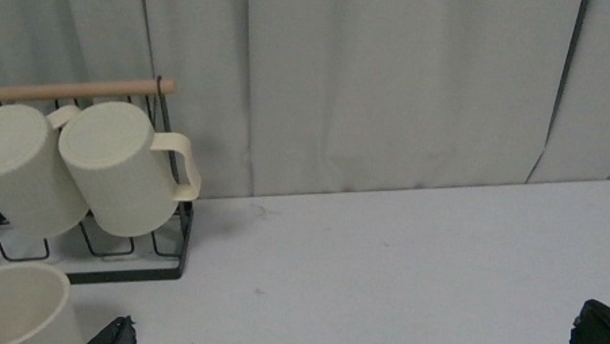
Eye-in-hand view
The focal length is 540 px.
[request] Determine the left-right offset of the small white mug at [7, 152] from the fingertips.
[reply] For the small white mug at [7, 152]: 0.227 m to the left.
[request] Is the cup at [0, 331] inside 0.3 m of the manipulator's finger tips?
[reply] No.
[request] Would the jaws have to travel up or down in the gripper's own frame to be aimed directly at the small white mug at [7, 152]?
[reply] In the gripper frame, pointing straight at the small white mug at [7, 152] requires the gripper to move down.
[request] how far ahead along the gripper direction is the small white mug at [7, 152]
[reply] 0.301 m in the pointing direction.
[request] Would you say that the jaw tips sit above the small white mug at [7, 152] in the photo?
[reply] No.
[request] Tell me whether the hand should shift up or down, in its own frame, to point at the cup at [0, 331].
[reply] For pointing at the cup at [0, 331], the required vertical shift in the gripper's own frame is down.
